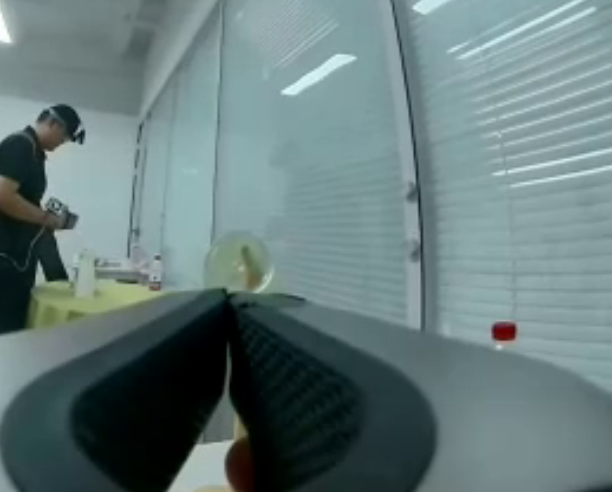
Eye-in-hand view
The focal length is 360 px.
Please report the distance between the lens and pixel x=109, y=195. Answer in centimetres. 387.9 centimetres
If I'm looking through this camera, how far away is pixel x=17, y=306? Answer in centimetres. 147.3 centimetres
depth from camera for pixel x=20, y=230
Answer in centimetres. 140.9 centimetres
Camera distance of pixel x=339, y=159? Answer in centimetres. 87.9 centimetres
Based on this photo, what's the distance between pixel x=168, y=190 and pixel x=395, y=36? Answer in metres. 2.022 metres
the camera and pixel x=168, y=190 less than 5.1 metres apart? Yes
